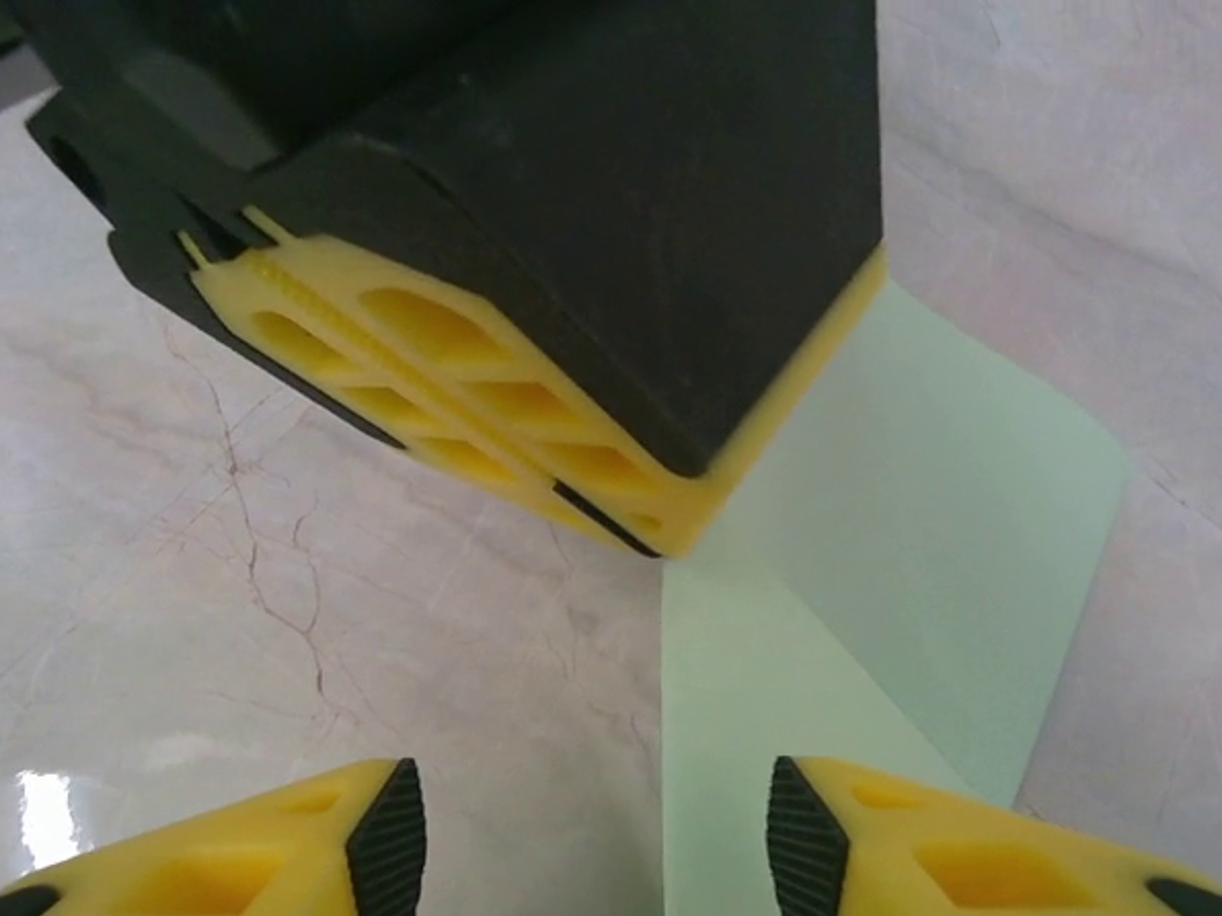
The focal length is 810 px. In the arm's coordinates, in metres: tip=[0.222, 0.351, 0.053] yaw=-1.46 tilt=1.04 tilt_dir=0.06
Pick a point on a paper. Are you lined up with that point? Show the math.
Paper: at (873, 611)
Going straight down, the gripper lands at: (572, 863)
Offset right in the picture: about 0.058 m
Offset up in the picture: about 0.046 m
Picture right, in the arm's axes = (cos(yaw), sin(yaw)) = (cos(-1.46), sin(-1.46)) = (0.111, -0.994)
Picture up, in the arm's axes = (-sin(yaw), cos(yaw)) = (0.994, 0.111)
Move = offset right * picture right + offset up * picture up = 0.058 * (0.111, -0.994) + 0.046 * (0.994, 0.111) = (0.052, -0.053) m
New position = tip + move = (0.222, 0.351) + (0.052, -0.053) = (0.274, 0.298) m
Distance to move = sqrt(0.052^2 + (-0.053)^2) = 0.074 m
Lined up (within 0.02 m)? 0.074 >= 0.02, so no
